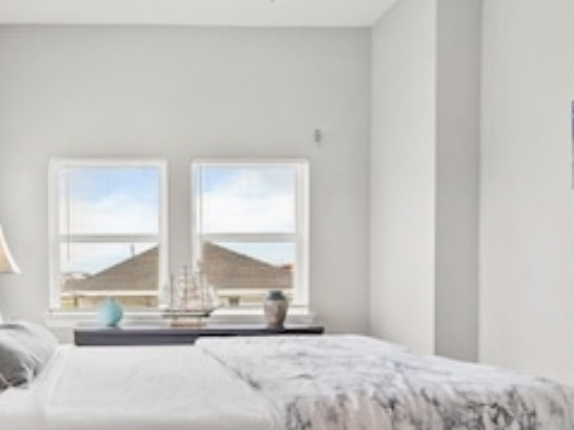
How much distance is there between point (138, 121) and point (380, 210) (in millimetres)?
1943

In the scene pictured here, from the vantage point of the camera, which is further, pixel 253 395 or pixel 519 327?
pixel 519 327

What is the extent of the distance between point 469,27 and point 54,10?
2.73 m

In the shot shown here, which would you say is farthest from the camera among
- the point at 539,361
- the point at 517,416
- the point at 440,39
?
the point at 440,39

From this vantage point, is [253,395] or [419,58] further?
[419,58]

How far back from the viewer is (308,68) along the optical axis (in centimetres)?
493

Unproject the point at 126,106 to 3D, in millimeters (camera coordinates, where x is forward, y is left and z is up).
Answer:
(4494, 1246, 810)

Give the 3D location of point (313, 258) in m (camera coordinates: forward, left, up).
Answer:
(4.81, -0.15, -0.36)

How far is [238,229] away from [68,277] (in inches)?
54.3

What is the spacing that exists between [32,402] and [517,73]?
340cm

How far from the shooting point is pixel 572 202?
346 cm

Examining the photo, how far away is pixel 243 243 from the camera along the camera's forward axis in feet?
15.5

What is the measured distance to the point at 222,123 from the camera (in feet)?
15.4

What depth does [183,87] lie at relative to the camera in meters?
4.63

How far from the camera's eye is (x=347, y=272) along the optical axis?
4862 millimetres

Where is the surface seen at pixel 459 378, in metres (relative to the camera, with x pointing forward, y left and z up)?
(1.83, -0.47, -0.48)

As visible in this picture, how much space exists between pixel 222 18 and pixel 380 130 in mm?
1441

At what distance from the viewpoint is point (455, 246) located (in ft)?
13.5

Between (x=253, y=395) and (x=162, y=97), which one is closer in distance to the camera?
(x=253, y=395)

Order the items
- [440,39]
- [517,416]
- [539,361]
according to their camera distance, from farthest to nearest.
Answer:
[440,39] → [539,361] → [517,416]

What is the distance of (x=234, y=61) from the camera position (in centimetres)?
476

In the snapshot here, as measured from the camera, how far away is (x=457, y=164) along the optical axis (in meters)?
4.18

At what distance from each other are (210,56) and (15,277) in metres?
2.23
